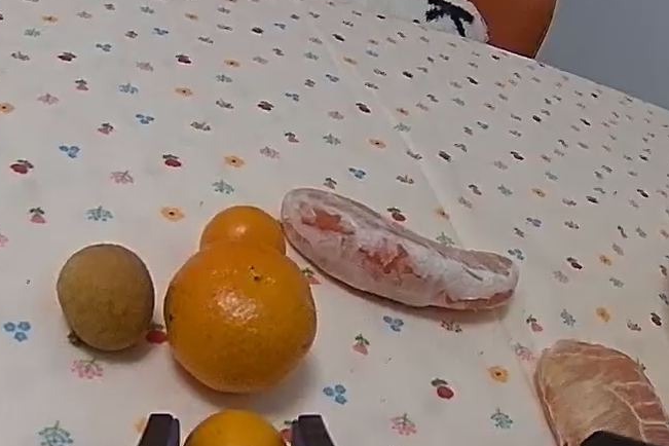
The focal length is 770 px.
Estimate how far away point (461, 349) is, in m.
0.245
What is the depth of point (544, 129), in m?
0.427
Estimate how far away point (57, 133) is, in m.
0.272
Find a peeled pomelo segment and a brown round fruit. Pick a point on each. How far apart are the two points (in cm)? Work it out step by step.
Peeled pomelo segment: at (398, 263), depth ~ 23.9 cm
Brown round fruit: at (107, 298), depth ~ 19.0 cm
Offset in the image plane ~ 8.4 cm
Depth offset = 23.9 - 19.0 = 4.9 cm
Distance = sqrt(offset in the image plane**2 + depth offset**2) = sqrt(8.4**2 + 4.9**2) = 9.7 cm
